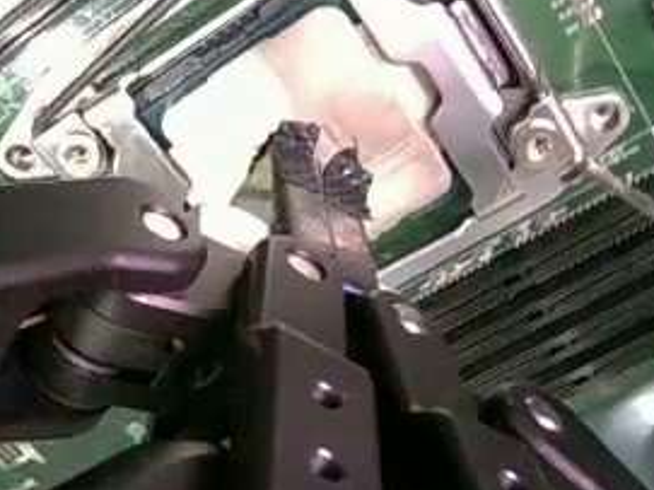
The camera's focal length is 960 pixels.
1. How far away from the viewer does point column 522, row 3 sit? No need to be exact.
That's 17 centimetres.
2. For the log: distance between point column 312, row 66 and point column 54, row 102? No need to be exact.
My estimate is 5 centimetres.
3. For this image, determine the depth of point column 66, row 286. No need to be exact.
Depth: 10 centimetres.
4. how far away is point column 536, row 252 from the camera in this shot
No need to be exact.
Roughly 19 centimetres from the viewpoint.
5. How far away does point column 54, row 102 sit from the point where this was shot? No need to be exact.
Close to 17 centimetres.
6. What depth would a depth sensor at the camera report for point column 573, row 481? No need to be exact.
Close to 11 centimetres.
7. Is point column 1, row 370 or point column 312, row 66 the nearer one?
Point column 1, row 370 is the nearer one.
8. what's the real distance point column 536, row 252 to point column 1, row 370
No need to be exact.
Somewhere around 12 centimetres.
